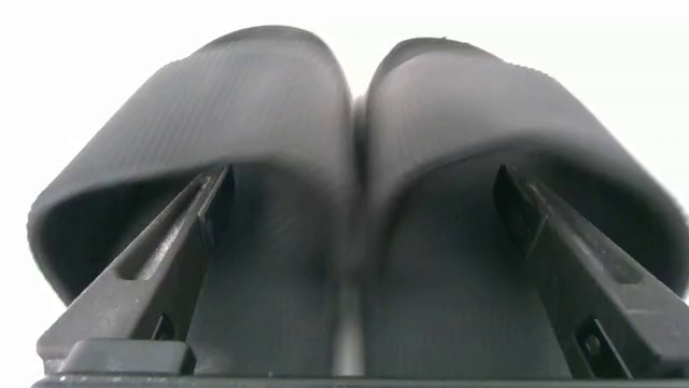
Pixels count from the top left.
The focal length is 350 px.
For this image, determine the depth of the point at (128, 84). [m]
I'd say 0.191 metres.

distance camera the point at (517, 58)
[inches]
6.7 inches.

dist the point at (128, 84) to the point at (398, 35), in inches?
Just about 5.8 inches.

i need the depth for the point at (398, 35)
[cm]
I'd say 16.2 centimetres.

